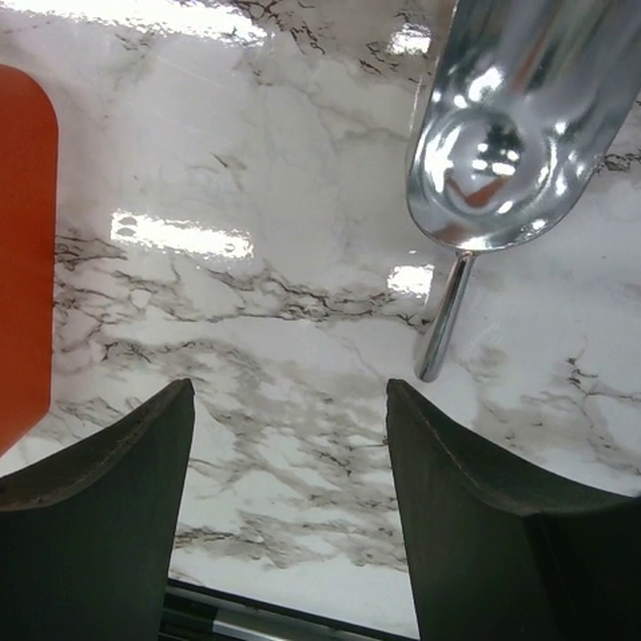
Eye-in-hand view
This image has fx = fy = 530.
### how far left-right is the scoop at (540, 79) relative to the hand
Approximately 7.7 centimetres to the right.

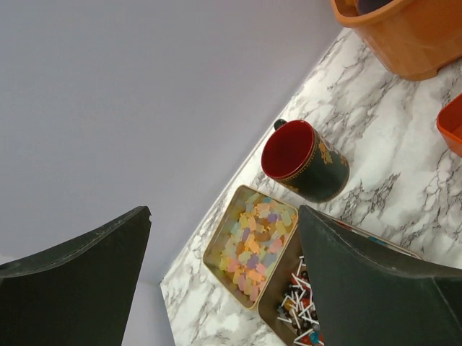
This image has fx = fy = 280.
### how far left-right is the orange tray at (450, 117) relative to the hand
Approximately 28.4 centimetres to the right.

